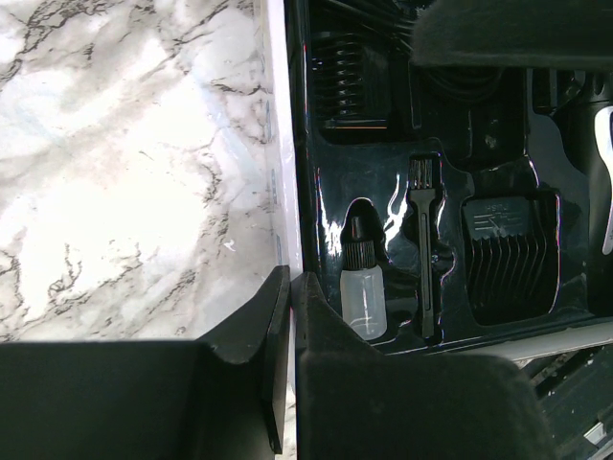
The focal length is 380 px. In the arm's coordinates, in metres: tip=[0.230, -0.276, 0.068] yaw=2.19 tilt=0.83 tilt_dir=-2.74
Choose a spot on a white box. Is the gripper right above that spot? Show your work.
White box: pixel (281, 144)
Spot straight below the gripper: (274, 261)
Gap right in the image ≈ -0.003 m
Gap up in the image ≈ 0.055 m
Image right, in the arm's axes = (cos(yaw), sin(yaw)) = (cos(2.19), sin(2.19)) = (-0.580, 0.814)
Image up, in the arm's axes = (-sin(yaw), cos(yaw)) = (-0.814, -0.580)
Move = gap right * image right + gap up * image up = -0.003 * (-0.580, 0.814) + 0.055 * (-0.814, -0.580) = (-0.043, -0.034) m
New position = tip + move = (0.230, -0.276) + (-0.043, -0.034) = (0.187, -0.310) m
Distance to move = sqrt((-0.043)^2 + (-0.034)^2) = 0.055 m
Lined up (within 0.02 m)? 0.055 >= 0.02, so no
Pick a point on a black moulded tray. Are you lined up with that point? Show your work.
Black moulded tray: pixel (306, 144)
Spot straight below the gripper: (274, 261)
Gap right in the image ≈ 0.009 m
Gap up in the image ≈ 0.055 m
Image right, in the arm's axes = (cos(yaw), sin(yaw)) = (cos(2.19), sin(2.19)) = (-0.580, 0.814)
Image up, in the arm's axes = (-sin(yaw), cos(yaw)) = (-0.814, -0.580)
Move = gap right * image right + gap up * image up = 0.009 * (-0.580, 0.814) + 0.055 * (-0.814, -0.580) = (-0.050, -0.025) m
New position = tip + move = (0.230, -0.276) + (-0.050, -0.025) = (0.180, -0.301) m
Distance to move = sqrt((-0.050)^2 + (-0.025)^2) = 0.056 m
Lined up (within 0.02 m)? 0.056 >= 0.02, so no
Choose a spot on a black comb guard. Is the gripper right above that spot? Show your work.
Black comb guard: pixel (508, 255)
Spot straight below the gripper: (274, 261)
Gap right in the image ≈ 0.107 m
Gap up in the image ≈ 0.006 m
Image right, in the arm's axes = (cos(yaw), sin(yaw)) = (cos(2.19), sin(2.19)) = (-0.580, 0.814)
Image up, in the arm's axes = (-sin(yaw), cos(yaw)) = (-0.814, -0.580)
Move = gap right * image right + gap up * image up = 0.107 * (-0.580, 0.814) + 0.006 * (-0.814, -0.580) = (-0.067, 0.084) m
New position = tip + move = (0.230, -0.276) + (-0.067, 0.084) = (0.163, -0.192) m
Distance to move = sqrt((-0.067)^2 + 0.084^2) = 0.107 m
Lined up (within 0.02 m)? 0.107 >= 0.02, so no
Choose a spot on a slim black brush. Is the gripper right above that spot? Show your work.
Slim black brush: pixel (425, 259)
Spot straight below the gripper: (274, 261)
Gap right in the image ≈ 0.063 m
Gap up in the image ≈ 0.006 m
Image right, in the arm's axes = (cos(yaw), sin(yaw)) = (cos(2.19), sin(2.19)) = (-0.580, 0.814)
Image up, in the arm's axes = (-sin(yaw), cos(yaw)) = (-0.814, -0.580)
Move = gap right * image right + gap up * image up = 0.063 * (-0.580, 0.814) + 0.006 * (-0.814, -0.580) = (-0.041, 0.048) m
New position = tip + move = (0.230, -0.276) + (-0.041, 0.048) = (0.189, -0.228) m
Distance to move = sqrt((-0.041)^2 + 0.048^2) = 0.063 m
Lined up (within 0.02 m)? 0.063 >= 0.02, so no
